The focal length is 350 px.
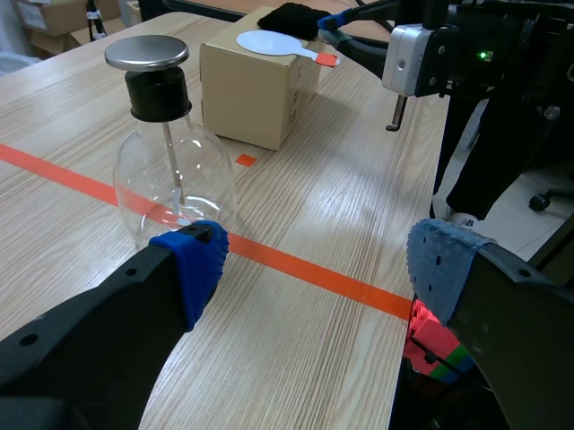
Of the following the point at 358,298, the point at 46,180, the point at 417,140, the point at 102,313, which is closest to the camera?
the point at 102,313

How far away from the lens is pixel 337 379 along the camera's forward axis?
0.782 ft

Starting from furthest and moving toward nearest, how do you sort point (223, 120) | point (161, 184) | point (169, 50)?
point (223, 120) → point (161, 184) → point (169, 50)

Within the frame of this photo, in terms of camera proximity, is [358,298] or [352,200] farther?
[352,200]

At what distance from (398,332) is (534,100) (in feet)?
0.709

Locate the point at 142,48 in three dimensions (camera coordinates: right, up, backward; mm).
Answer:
(-91, 106, -214)

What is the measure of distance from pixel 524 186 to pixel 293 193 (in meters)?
1.893

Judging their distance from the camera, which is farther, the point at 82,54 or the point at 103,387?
the point at 82,54

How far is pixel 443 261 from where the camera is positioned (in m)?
0.108

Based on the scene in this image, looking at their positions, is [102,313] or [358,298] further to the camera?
[358,298]

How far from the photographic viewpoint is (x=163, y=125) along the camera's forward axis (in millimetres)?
233

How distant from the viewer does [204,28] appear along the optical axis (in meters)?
0.663

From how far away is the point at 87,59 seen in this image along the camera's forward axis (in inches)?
20.83

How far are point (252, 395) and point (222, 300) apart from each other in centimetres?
7.4

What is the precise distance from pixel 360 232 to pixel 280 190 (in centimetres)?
9.4

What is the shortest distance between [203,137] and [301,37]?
215 millimetres

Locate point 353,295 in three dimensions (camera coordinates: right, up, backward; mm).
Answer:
(52, -60, -286)

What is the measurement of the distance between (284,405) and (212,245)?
0.153m

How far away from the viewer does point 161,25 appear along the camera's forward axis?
2.138ft

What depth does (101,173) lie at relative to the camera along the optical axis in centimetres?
35.7

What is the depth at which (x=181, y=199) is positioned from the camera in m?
0.256

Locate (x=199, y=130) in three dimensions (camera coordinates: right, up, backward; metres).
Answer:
(-0.067, 0.068, -0.260)

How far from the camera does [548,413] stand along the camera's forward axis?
2.94 inches
